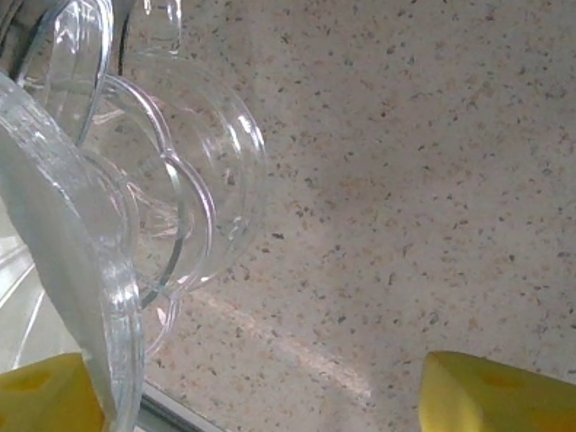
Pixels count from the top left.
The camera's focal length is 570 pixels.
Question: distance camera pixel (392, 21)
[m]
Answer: 0.243 m.

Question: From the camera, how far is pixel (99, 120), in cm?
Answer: 26.2 cm.

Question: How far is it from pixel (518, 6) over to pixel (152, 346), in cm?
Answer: 22.4 cm.

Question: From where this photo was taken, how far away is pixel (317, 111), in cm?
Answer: 25.3 cm.

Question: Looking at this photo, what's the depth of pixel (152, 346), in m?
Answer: 0.277 m.

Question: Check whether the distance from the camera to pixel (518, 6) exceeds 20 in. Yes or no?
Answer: No.

